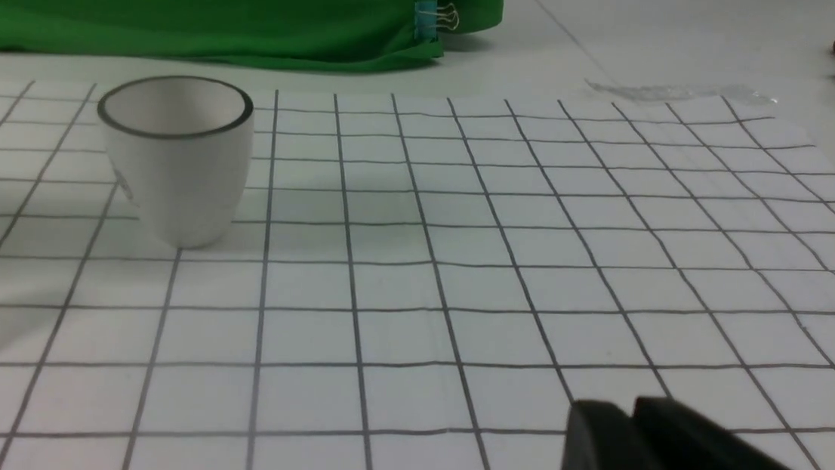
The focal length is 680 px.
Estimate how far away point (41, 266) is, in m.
0.36
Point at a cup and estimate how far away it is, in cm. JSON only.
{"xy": [176, 117], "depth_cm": 38.1}
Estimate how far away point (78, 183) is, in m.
0.43
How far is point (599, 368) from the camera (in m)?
0.33
